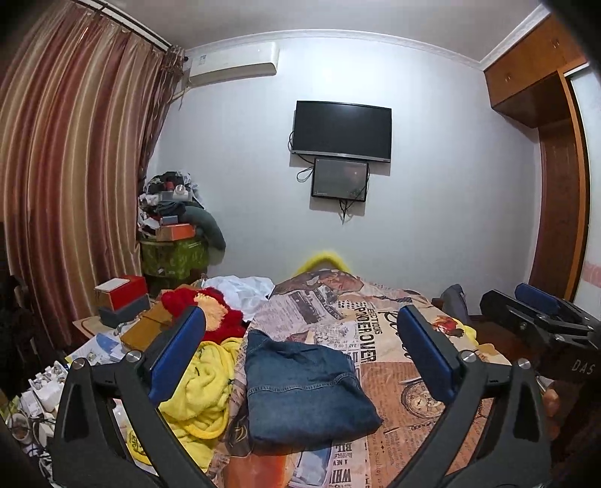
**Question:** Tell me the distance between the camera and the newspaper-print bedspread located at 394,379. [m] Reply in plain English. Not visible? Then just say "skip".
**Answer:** The distance between the camera and the newspaper-print bedspread located at 394,379 comes out to 0.46 metres.

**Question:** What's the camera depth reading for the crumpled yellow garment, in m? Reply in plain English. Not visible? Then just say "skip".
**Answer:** The depth at the crumpled yellow garment is 0.35 metres.

